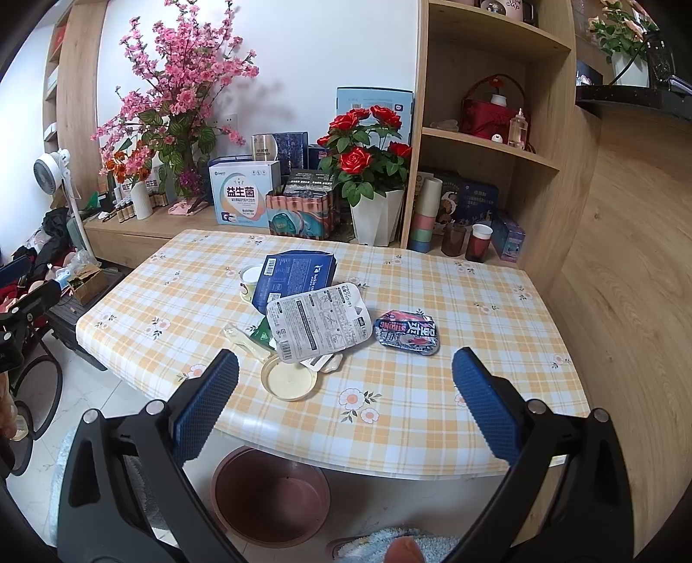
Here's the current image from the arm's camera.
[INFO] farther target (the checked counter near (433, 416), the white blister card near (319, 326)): The white blister card
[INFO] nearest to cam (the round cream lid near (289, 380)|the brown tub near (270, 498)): The round cream lid
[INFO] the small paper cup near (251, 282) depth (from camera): 53.3cm
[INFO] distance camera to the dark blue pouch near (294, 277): 50.4cm
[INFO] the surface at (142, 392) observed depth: 36.3cm
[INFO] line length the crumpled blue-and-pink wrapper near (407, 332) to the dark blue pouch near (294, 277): 23.5cm
